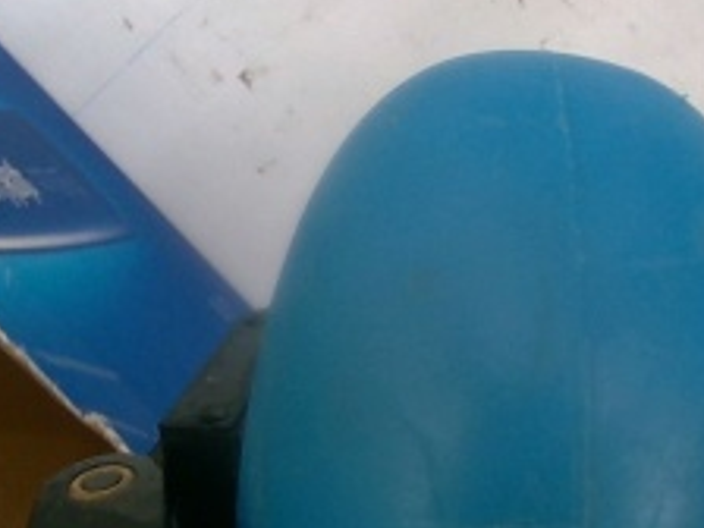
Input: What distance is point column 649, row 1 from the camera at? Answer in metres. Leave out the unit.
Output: 0.315
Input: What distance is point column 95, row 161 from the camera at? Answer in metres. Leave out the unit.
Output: 0.330
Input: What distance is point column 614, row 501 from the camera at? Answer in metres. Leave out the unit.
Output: 0.059
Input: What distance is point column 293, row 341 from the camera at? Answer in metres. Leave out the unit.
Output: 0.074
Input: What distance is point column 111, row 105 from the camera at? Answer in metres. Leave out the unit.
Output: 0.345
